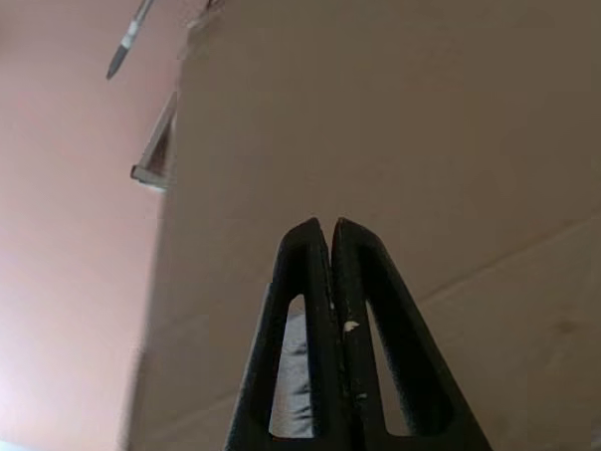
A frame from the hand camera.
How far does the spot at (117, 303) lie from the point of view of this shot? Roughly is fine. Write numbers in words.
five feet

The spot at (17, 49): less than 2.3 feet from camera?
no

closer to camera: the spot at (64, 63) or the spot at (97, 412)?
the spot at (64, 63)

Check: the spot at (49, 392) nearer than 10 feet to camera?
yes

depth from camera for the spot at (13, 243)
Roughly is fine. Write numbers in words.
five feet

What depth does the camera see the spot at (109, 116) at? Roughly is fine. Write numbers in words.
five feet

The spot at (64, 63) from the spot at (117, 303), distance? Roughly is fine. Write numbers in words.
two feet

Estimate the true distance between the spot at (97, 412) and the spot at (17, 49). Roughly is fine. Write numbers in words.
three feet

